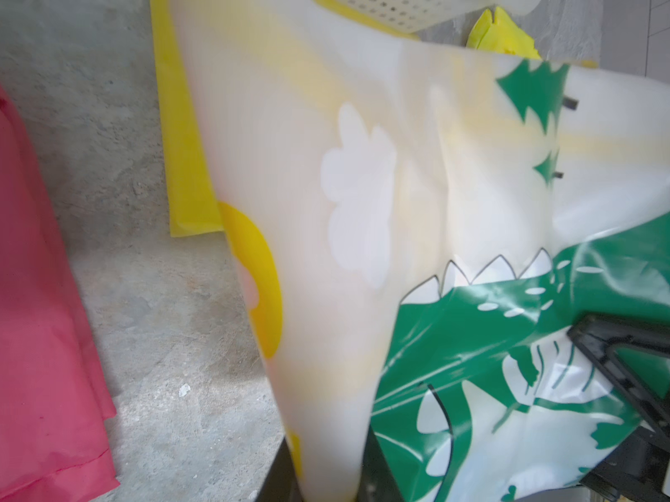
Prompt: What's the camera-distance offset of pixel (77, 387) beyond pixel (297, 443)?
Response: 10.1 centimetres farther.

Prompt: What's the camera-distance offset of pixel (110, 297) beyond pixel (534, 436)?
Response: 2.6 centimetres farther.

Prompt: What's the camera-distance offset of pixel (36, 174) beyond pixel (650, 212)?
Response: 3.2 centimetres farther.

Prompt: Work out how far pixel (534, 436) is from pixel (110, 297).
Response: roughly 26.6 centimetres

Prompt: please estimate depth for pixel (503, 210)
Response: 10.2 centimetres, roughly.

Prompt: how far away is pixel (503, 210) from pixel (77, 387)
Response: Somewhere around 24.3 centimetres.

